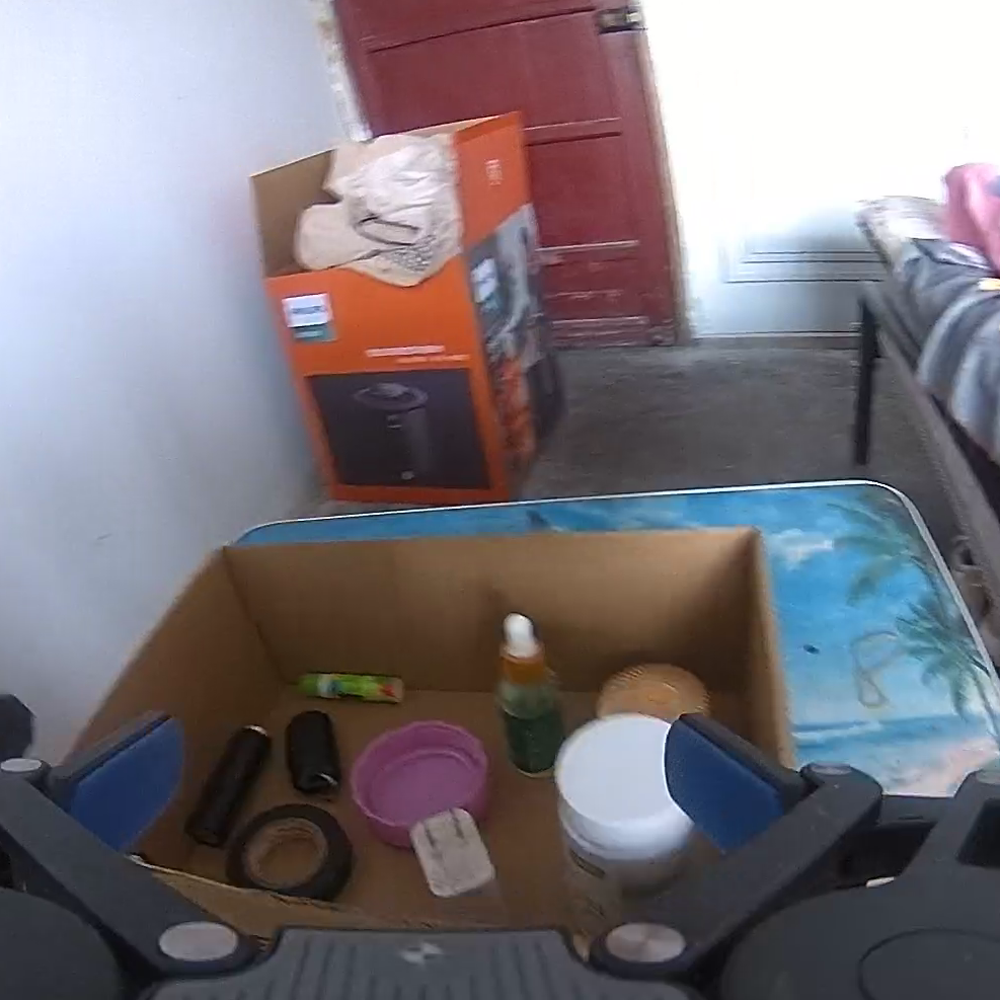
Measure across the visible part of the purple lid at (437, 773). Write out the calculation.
Physical span ~ 7.5 cm
Opposite edges: (357, 806), (485, 754)
Apparent span = sqrt((485 - 357)**2 + (806 - 754)**2) = 138 px
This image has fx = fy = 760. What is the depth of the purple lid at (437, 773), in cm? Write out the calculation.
Depth = focal length * physical span / apparent span = 760 * 7.5 / 138 = 41.3 cm
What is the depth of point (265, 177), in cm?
133.1
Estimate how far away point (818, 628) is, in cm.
44.3
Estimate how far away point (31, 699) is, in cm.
101.1
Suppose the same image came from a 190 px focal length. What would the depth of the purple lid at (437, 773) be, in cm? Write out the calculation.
Depth = focal length * physical span / apparent span = 190 * 7.5 / 138 = 10.3 cm
